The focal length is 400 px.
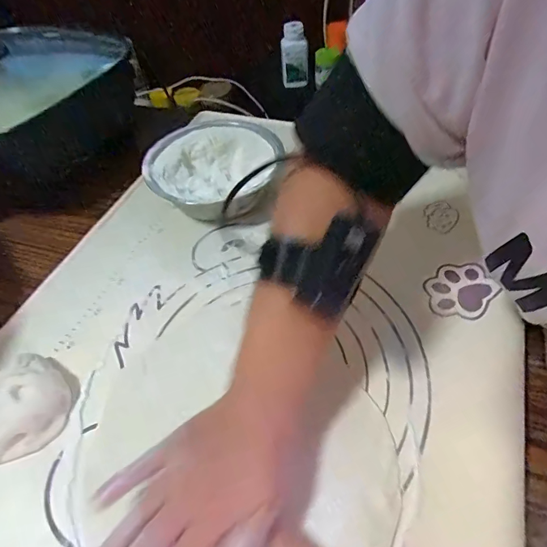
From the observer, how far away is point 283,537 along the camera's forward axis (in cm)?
28.1

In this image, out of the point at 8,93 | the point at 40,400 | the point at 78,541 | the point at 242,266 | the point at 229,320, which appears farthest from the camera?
the point at 8,93

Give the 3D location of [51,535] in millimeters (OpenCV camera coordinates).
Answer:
(-165, 196, 298)

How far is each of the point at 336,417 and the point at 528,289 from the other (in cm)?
17.5

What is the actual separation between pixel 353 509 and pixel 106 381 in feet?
0.778

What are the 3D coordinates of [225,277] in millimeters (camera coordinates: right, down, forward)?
(-54, 5, 445)

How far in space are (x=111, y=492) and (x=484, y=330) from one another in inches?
13.33

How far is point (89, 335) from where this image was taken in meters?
0.409

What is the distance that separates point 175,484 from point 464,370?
0.867 ft

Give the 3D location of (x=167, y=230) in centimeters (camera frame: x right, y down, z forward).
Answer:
(-13.1, -5.3, 49.7)

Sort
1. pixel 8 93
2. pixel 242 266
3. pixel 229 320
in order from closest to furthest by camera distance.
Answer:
pixel 229 320
pixel 242 266
pixel 8 93

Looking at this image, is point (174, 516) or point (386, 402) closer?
point (174, 516)

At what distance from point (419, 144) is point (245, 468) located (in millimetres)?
243

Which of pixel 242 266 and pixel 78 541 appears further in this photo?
pixel 242 266

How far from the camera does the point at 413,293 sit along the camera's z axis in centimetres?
49.7

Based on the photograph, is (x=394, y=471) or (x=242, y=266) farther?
(x=242, y=266)

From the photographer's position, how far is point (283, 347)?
299 millimetres

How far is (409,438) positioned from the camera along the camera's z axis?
32.4 cm

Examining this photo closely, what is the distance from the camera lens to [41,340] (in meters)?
0.390

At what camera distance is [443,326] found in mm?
386

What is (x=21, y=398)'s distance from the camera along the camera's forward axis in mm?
335

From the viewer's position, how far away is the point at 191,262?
0.462 m

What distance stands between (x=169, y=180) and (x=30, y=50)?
269 mm
